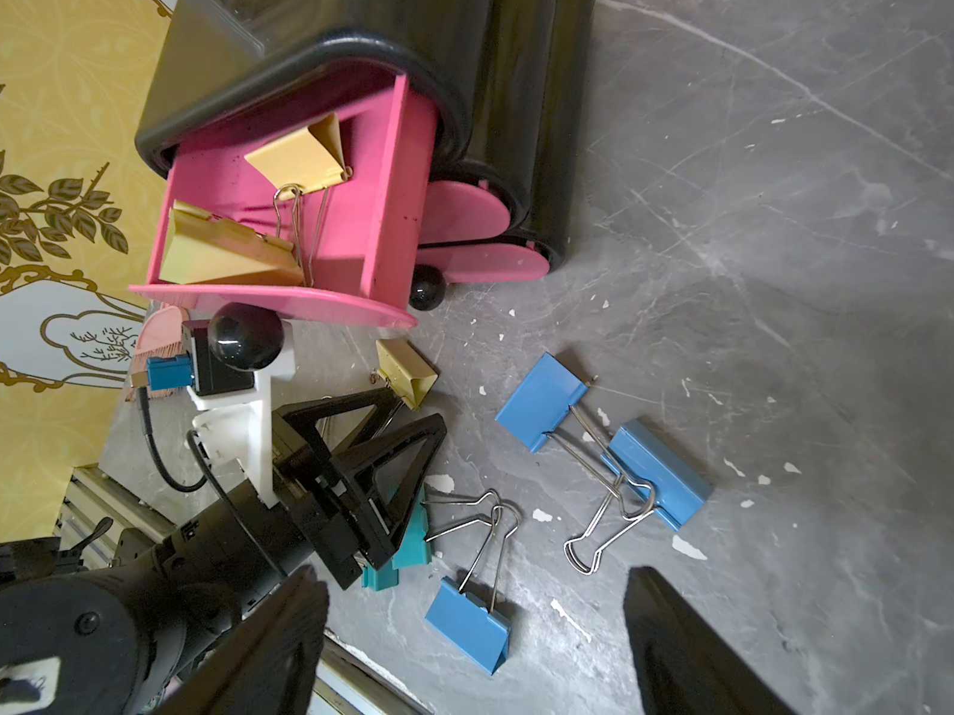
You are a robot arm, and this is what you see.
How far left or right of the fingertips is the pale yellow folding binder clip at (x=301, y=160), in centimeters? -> 7.8 cm to the left or so.
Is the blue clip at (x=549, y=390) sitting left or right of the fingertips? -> For the blue clip at (x=549, y=390), it's right.
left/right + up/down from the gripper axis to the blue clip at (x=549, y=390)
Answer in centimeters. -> Move 4.9 cm to the right and 4.1 cm down.
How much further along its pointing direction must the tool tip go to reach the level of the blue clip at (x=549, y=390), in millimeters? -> It's 151 mm.
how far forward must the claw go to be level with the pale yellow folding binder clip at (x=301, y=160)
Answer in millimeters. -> I'd say 139 mm.
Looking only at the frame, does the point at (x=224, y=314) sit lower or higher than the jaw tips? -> In the frame, the point at (x=224, y=314) appears higher than the jaw tips.
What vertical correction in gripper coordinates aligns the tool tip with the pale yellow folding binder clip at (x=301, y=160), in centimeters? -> It's 8.0 cm up.
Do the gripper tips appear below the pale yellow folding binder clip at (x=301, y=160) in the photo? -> Yes.
